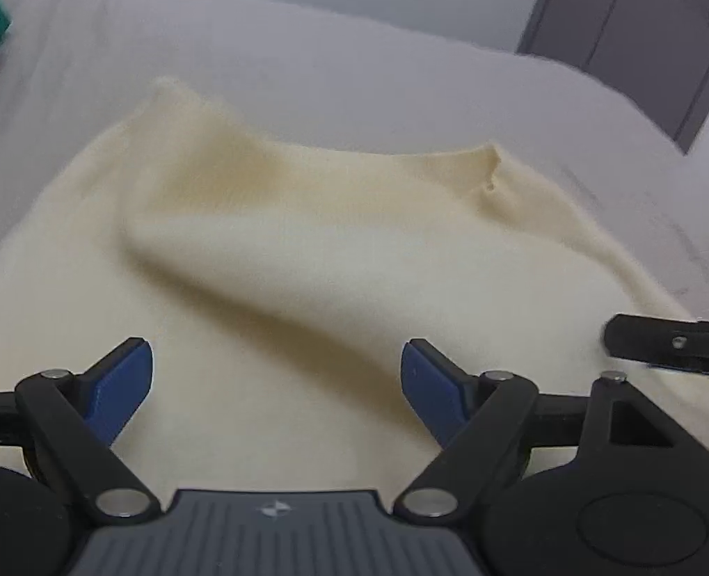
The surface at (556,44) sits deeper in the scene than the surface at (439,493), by 1.563 metres.
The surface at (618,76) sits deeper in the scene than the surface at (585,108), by 0.652 metres.
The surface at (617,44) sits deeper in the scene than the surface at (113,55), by 0.933 metres.
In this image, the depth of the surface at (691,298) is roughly 0.412 metres.
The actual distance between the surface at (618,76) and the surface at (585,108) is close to 0.885 metres.
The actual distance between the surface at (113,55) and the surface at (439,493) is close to 0.492 metres.
